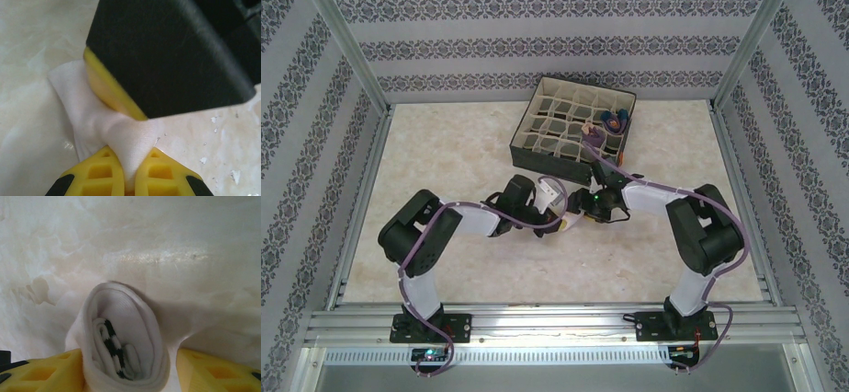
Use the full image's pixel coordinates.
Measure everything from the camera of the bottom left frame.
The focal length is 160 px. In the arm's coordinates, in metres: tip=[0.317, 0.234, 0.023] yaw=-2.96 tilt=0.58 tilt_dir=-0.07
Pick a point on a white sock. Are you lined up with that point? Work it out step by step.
White sock: at (135, 318)
Where the gripper would land: (131, 356)
Error right in the image: about -0.003 m
Error up in the image: about 0.021 m
Image right, in the arm's axes = (cos(yaw), sin(yaw)) = (cos(-2.96), sin(-2.96)) = (-0.984, -0.181)
Image up, in the arm's axes = (-sin(yaw), cos(yaw)) = (0.181, -0.984)
Move = error right * image right + error up * image up = -0.003 * (-0.984, -0.181) + 0.021 * (0.181, -0.984) = (0.007, -0.020) m
New position = tip + move = (0.317, 0.234) + (0.007, -0.020) = (0.324, 0.214) m
Distance to move = sqrt(0.007^2 + (-0.020)^2) = 0.021 m
Lined up (within 0.02 m)? 0.021 >= 0.02, so no
